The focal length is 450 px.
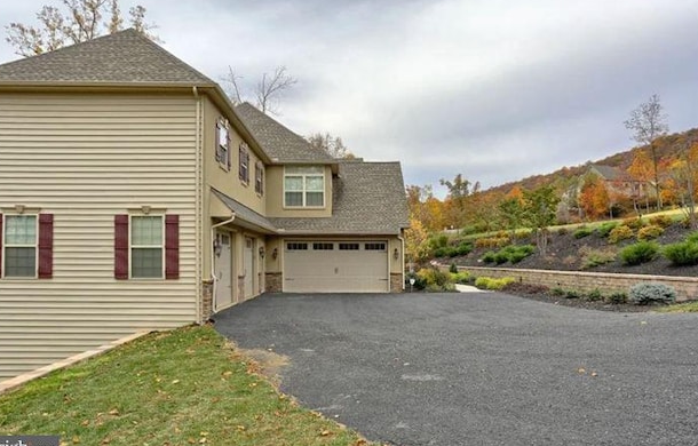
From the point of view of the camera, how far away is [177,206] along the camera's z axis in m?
9.67

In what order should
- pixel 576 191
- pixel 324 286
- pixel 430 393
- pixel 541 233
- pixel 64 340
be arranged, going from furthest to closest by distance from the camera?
pixel 576 191 → pixel 541 233 → pixel 324 286 → pixel 64 340 → pixel 430 393

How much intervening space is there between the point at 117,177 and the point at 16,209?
2210 millimetres

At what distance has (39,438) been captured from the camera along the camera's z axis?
4.29 meters

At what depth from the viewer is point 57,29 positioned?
2036 centimetres

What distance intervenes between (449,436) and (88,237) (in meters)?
8.81

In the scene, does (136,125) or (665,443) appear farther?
(136,125)

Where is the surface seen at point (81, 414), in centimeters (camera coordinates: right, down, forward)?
(-282, 203, 477)

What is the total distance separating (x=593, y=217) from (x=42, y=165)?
34.7 metres

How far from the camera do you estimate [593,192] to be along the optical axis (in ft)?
111

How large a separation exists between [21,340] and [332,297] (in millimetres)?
8409

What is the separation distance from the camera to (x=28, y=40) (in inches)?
790

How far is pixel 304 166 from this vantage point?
17.6m

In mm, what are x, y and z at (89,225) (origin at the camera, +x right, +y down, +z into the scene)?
(-5539, 63, 9679)

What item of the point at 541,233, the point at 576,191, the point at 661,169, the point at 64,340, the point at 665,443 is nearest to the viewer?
the point at 665,443

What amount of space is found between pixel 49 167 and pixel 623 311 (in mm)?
13463

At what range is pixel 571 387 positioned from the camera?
5.03m

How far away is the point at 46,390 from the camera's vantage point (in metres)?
5.71

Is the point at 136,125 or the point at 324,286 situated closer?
the point at 136,125

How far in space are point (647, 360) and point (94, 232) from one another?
10.2 m

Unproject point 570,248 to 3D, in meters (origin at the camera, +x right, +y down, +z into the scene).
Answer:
(10.31, 1.20, 21.10)

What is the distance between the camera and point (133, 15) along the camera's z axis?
836 inches
